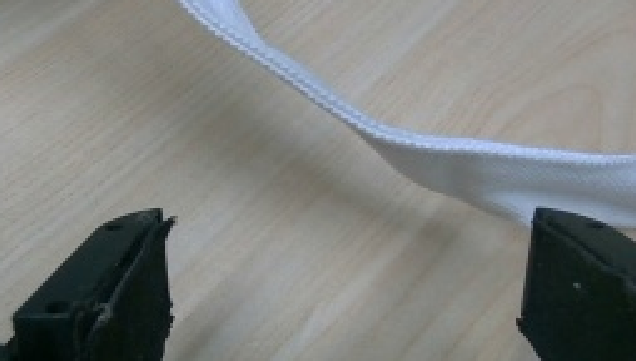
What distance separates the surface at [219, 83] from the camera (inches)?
~5.9 in
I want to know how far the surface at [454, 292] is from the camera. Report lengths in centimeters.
~12.5 cm
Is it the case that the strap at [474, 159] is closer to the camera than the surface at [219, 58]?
Yes
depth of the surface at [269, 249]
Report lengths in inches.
~5.0 in
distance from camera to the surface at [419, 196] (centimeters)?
~13.7 cm
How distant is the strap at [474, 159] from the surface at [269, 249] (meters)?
~0.050 m
